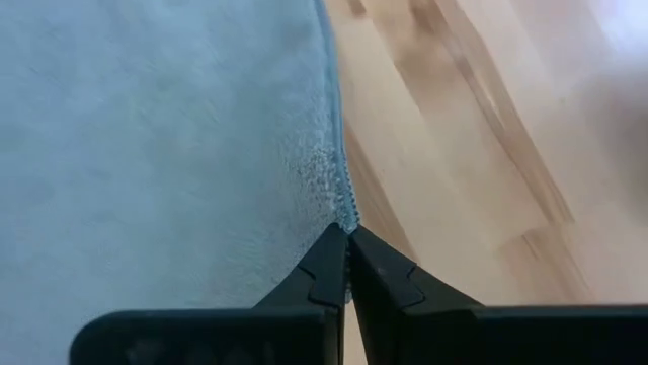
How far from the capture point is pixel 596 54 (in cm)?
21.3

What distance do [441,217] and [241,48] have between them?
0.167 metres

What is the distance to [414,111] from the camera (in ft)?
0.702

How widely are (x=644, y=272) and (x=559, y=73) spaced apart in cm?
13.5

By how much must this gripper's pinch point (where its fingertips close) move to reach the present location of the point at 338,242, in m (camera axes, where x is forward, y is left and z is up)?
(-0.020, 0.006, 0.003)

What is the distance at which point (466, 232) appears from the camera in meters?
0.208

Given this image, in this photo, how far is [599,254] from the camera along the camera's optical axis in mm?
205

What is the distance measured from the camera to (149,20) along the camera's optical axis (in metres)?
0.214

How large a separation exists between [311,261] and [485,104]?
0.615 ft

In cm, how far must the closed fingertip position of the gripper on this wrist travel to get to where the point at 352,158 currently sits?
11.1

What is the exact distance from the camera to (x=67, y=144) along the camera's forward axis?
0.704ft

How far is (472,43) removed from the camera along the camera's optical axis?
216 mm

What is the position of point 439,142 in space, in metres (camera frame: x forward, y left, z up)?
(0.212, -0.077, 0.027)

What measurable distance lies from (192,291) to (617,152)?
284 millimetres

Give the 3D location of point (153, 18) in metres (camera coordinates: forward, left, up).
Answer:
(0.213, 0.109, 0.108)

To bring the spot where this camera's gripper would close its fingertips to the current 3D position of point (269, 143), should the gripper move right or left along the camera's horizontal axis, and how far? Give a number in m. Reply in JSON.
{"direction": "left", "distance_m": 0.042}

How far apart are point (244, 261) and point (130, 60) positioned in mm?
150

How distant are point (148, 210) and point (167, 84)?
0.269 feet

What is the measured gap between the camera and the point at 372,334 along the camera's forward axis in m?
0.081

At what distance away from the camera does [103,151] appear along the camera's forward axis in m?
0.214

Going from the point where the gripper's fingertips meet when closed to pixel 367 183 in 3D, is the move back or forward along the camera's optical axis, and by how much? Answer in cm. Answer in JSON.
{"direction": "forward", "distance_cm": 10.3}

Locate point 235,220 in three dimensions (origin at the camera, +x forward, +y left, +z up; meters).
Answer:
(0.205, 0.053, -0.023)
